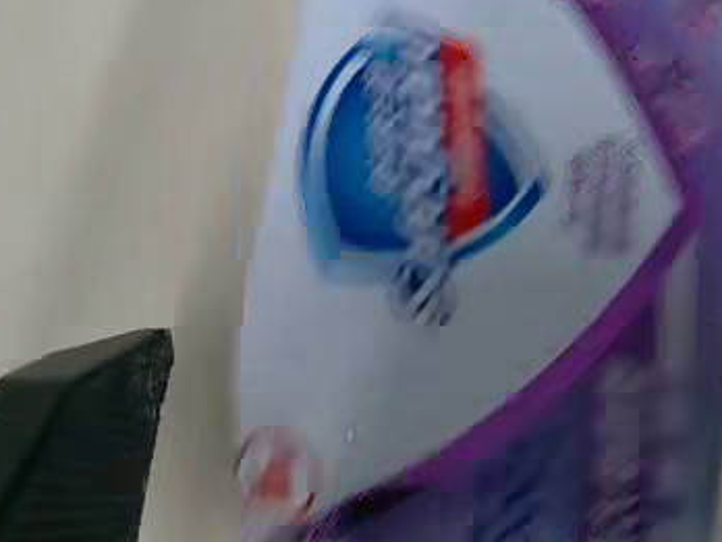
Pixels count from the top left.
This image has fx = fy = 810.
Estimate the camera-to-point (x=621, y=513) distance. roughly 3.7in
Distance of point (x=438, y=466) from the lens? roughly 3.6in
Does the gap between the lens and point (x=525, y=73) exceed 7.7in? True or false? false
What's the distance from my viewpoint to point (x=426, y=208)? roughly 3.7in
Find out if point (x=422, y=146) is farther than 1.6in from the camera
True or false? true
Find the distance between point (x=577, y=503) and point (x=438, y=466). roughly 0.7in
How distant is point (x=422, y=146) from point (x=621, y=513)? roughly 1.9in
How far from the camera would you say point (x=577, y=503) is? roughly 3.6in
